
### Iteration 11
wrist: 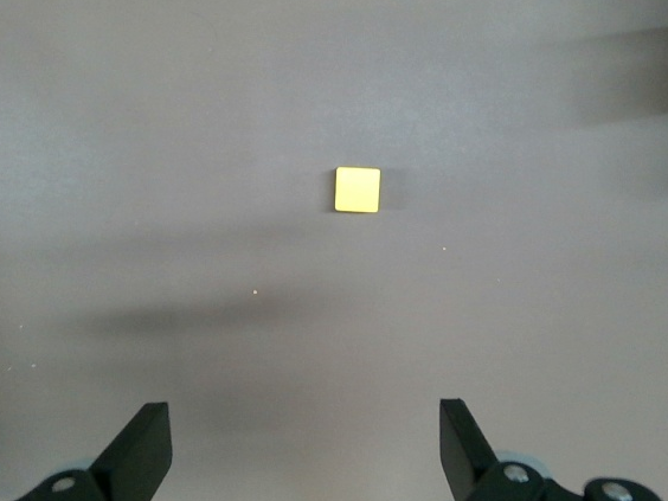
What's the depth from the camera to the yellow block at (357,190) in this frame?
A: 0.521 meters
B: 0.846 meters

A

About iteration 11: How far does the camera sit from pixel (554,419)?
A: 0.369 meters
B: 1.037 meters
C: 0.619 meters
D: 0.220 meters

C


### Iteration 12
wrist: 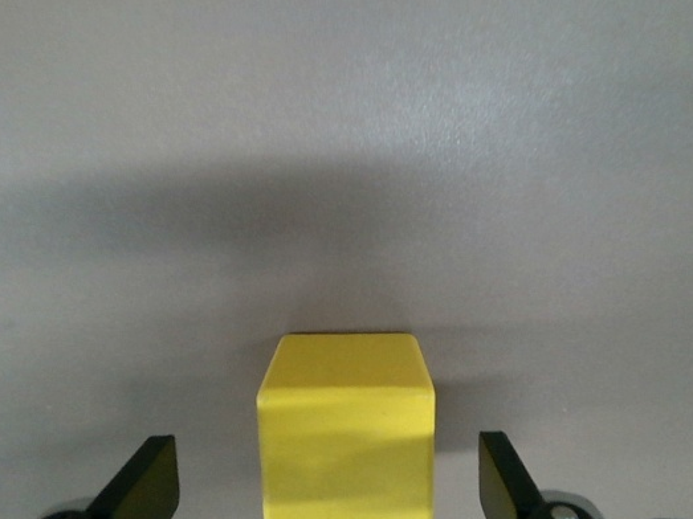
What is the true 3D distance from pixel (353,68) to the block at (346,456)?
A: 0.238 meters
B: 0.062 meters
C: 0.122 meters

C


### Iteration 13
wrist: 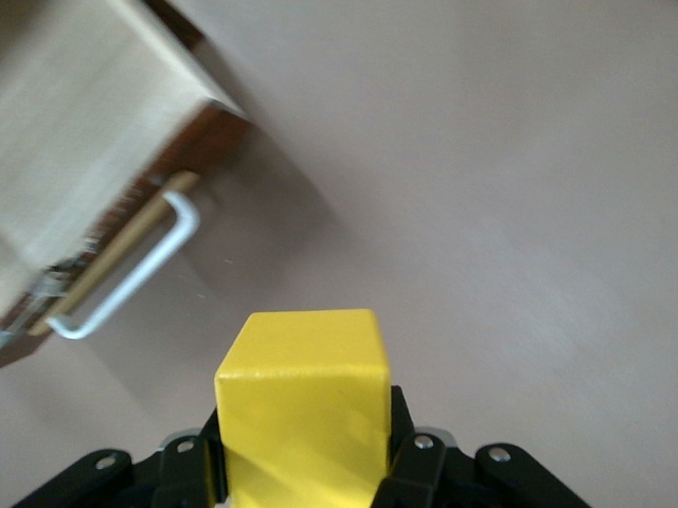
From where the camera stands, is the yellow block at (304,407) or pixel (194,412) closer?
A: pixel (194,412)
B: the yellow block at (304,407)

B

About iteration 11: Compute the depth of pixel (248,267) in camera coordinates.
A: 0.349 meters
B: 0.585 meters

B

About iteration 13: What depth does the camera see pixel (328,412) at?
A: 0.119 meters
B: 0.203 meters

A

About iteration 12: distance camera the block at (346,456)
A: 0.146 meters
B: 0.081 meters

A

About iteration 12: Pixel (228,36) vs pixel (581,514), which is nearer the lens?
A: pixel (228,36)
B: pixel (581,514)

B

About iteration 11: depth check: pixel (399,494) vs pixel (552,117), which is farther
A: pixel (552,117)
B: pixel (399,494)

B

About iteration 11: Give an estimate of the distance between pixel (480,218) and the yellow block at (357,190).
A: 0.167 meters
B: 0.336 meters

A

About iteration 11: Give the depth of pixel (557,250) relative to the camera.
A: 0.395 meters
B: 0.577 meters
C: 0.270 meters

B

